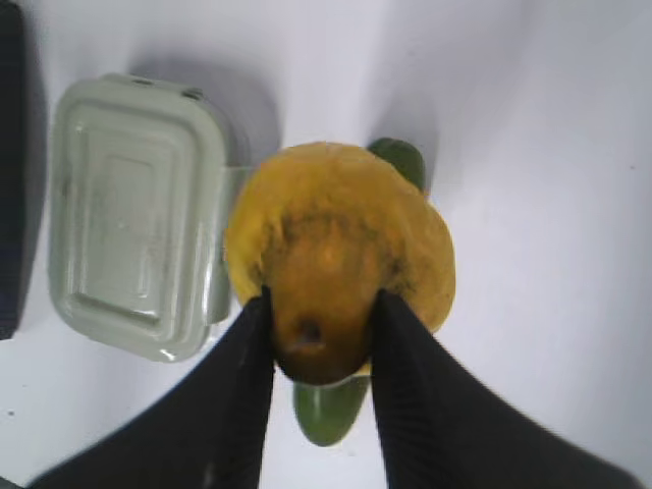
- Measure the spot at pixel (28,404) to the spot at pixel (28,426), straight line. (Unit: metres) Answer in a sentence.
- The real-world distance between the spot at pixel (28,404) and the spot at pixel (28,426) is approximately 0.019 m.
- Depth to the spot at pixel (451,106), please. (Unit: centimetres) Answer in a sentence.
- The z-distance from the camera to the spot at pixel (451,106) is 25.9 cm.
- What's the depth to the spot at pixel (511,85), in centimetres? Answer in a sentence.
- In camera coordinates, the spot at pixel (511,85) has a depth of 24.9 cm.
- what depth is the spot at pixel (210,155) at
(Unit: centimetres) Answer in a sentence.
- The z-distance from the camera to the spot at pixel (210,155) is 23.8 cm.
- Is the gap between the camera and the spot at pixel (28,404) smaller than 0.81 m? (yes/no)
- Yes
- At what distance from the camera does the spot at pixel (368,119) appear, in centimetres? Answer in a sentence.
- From the lens, the spot at pixel (368,119) is about 27.3 cm away.
